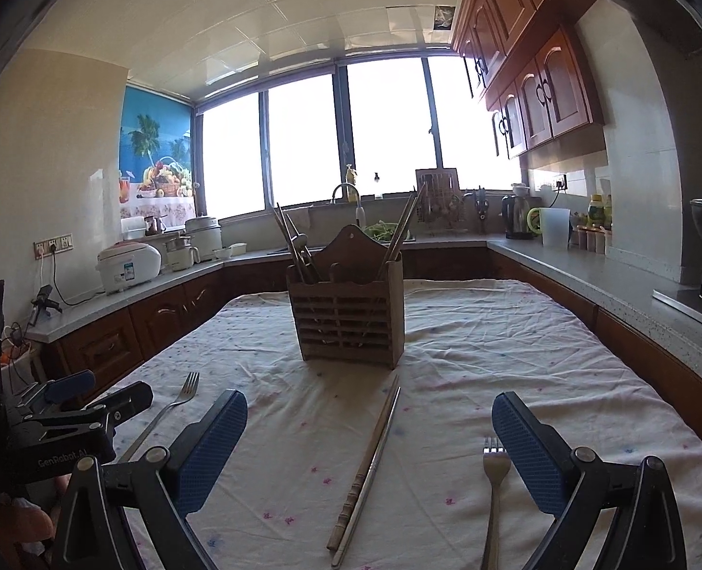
Q: how far away is the spot at (573,209) from the camera in this shot
Measure in cm. Just the number.
A: 121
Q: Along the viewing direction, how far away is the spot at (217,183)? Measure in cm. Just the number.
A: 230
Q: From this vantage point, how far off is the spot at (200,172)? Measure in cm. Just the number.
A: 227
Q: In terms of distance to the camera, which is greater: the spot at (240,229) or the spot at (263,527)?
A: spot at (240,229)
Q: Range to the spot at (586,215)? Measure in cm. Just the number.
A: 102
